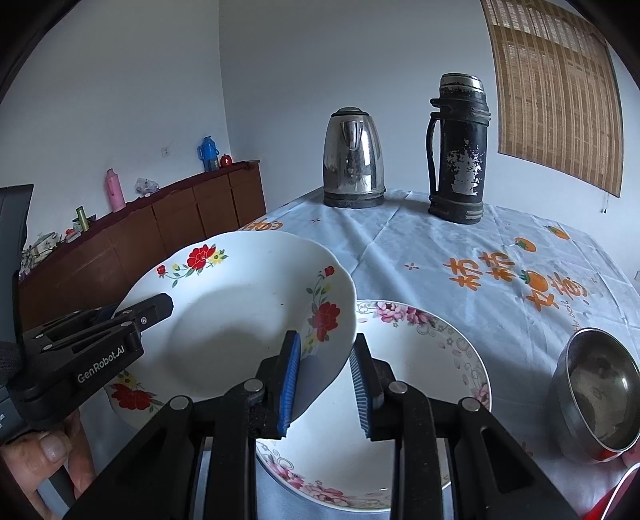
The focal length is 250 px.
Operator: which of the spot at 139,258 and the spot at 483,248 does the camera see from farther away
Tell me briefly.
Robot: The spot at 139,258 is more distant.
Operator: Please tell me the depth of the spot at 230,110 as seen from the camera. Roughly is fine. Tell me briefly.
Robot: It's 209 cm away.
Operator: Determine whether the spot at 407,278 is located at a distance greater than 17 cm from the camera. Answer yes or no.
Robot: yes
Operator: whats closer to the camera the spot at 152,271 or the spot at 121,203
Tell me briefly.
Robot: Should be the spot at 152,271.
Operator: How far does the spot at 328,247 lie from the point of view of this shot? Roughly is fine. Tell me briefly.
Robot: Roughly 40 cm.
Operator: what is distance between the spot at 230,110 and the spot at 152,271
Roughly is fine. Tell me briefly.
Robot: It comes to 276 cm.
